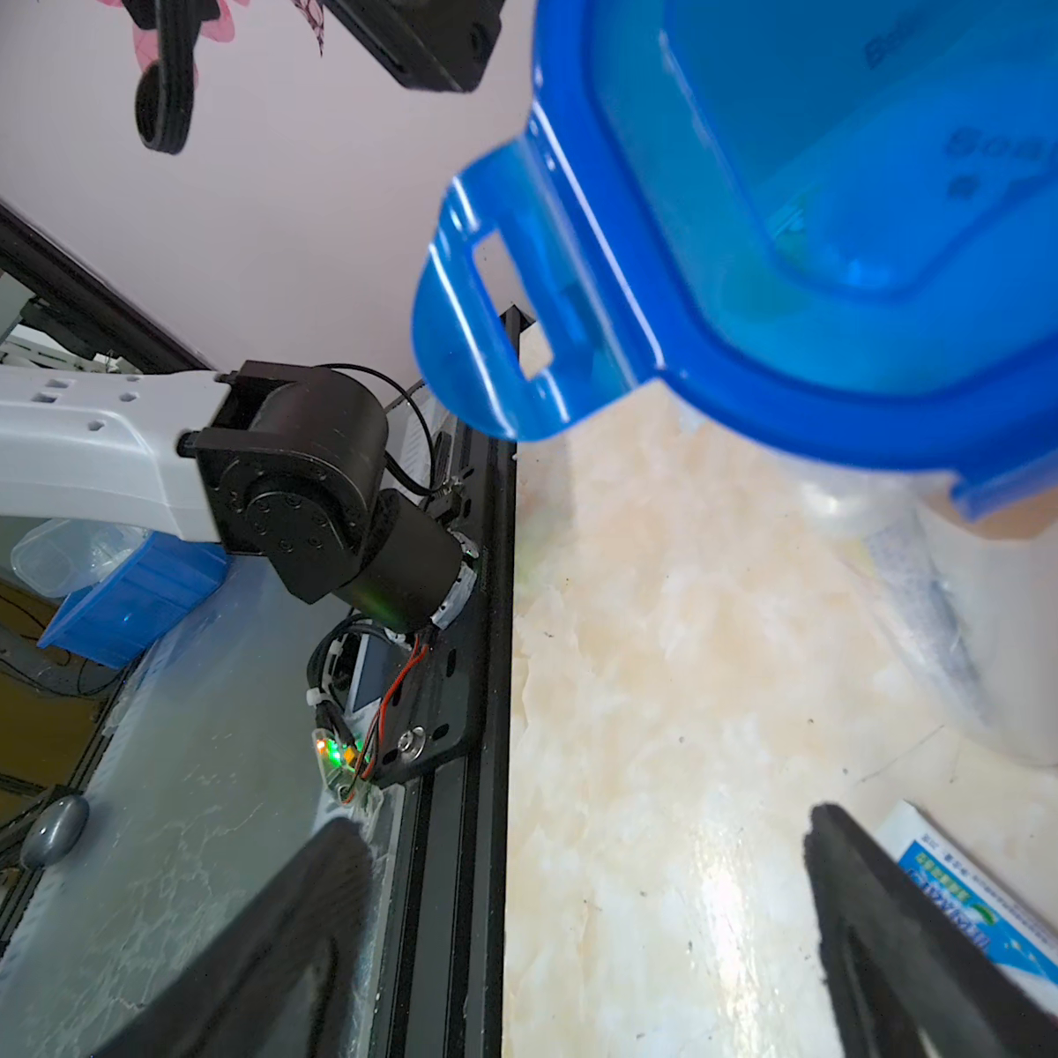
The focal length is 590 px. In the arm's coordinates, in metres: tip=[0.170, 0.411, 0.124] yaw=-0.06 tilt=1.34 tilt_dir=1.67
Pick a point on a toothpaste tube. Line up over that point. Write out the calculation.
Toothpaste tube: at (1034, 935)
Spot straight below the gripper: (821, 991)
Gap right in the picture ≈ 0.054 m
Gap up in the picture ≈ 0.003 m
Picture right, in the arm's axes = (cos(yaw), sin(yaw)) = (cos(-0.06), sin(-0.06)) = (0.998, -0.060)
Picture up, in the arm's axes = (-sin(yaw), cos(yaw)) = (0.060, 0.998)
Move = gap right × picture right + gap up × picture up = 0.054 × (0.998, -0.060) + 0.003 × (0.060, 0.998) = (0.054, 0.000) m
Goal = tip + move = (0.170, 0.411) + (0.054, 0.000) = (0.224, 0.411) m
Distance to move = √(0.054² + 0.000²) = 0.054 m
Lined up before moving (within 0.02 m)? 0.054 ≥ 0.02, so no
